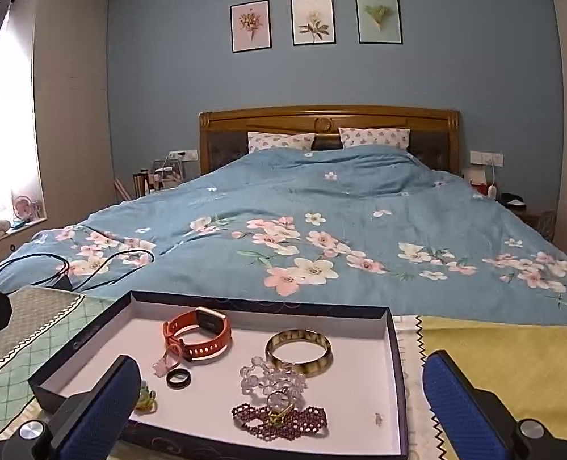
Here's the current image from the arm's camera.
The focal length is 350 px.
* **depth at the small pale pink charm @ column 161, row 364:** 0.29 m
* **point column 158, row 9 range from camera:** 2.33 m
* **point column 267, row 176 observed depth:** 1.79 m
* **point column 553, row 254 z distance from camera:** 0.75 m
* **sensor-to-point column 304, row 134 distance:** 2.20 m
